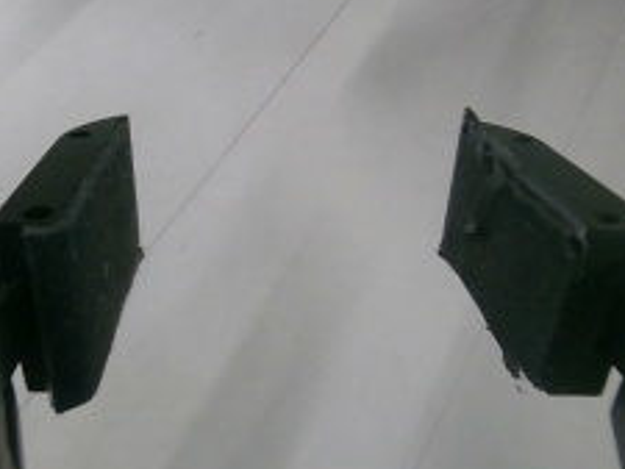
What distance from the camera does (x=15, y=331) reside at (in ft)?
0.254

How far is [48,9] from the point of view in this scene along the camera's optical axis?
0.213m

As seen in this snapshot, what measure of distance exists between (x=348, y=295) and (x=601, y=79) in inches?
4.91

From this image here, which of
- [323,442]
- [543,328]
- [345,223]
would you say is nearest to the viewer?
[543,328]

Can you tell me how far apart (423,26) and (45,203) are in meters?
0.180

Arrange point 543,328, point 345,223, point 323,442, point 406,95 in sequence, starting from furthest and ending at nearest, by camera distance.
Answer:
point 406,95, point 345,223, point 323,442, point 543,328

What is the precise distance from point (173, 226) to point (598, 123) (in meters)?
0.145

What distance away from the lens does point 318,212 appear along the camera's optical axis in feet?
0.604

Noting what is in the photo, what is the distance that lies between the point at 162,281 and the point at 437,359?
0.258 feet

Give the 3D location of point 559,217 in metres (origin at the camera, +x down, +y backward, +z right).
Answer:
(-0.002, -0.083, 0.032)

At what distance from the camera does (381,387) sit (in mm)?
161

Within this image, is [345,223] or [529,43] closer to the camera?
[345,223]

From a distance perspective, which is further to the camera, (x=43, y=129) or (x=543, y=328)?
(x=43, y=129)

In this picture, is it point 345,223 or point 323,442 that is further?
point 345,223

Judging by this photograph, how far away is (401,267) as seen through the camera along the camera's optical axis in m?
0.178

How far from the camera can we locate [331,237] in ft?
0.594

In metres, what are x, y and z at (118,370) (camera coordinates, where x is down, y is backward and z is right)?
(0.036, -0.156, -0.052)

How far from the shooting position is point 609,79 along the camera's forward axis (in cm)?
22.0

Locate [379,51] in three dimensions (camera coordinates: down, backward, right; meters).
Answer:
(-0.066, -0.217, 0.023)

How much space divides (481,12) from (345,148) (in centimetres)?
8.3

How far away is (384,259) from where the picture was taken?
0.587ft

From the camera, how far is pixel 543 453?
15.8 cm
